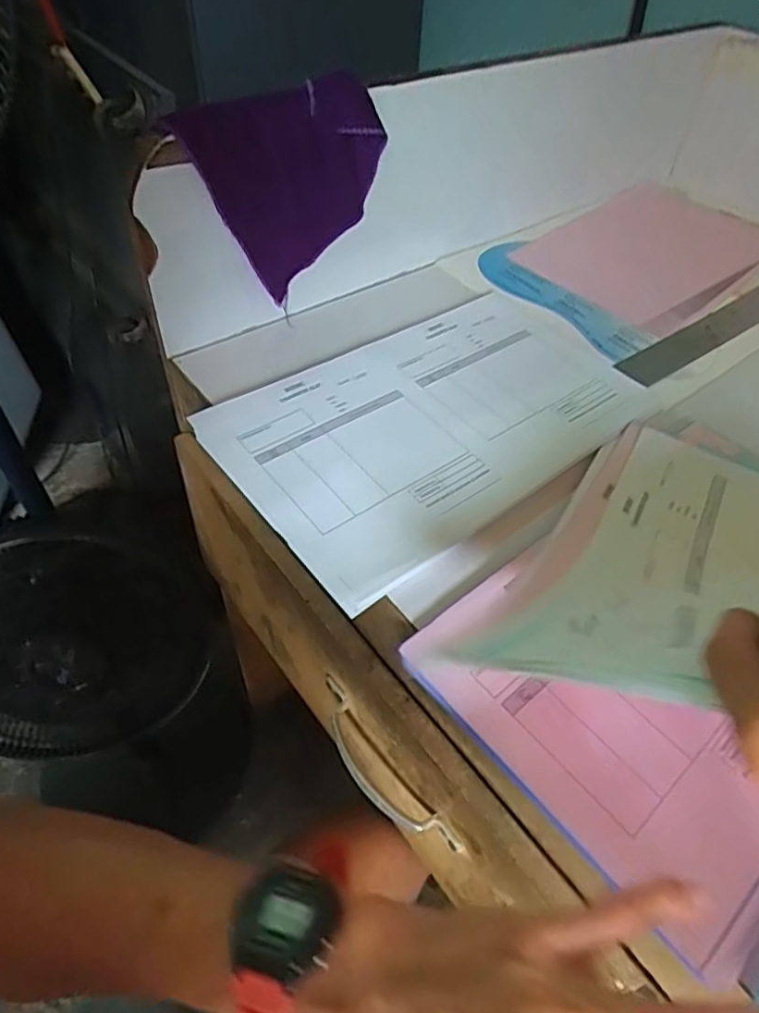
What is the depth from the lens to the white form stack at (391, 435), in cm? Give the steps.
Edge pixels: (267, 523), (558, 323)
Physical size across the line of sight ≈ 30.2 cm
Size in the image = √((558 - 267)² + (523 - 323)²) = 353 px
Focal length ≈ 630 px
Distance = focal length · physical size / size in the image = 630 · 30.2 / 353 = 53.9 cm
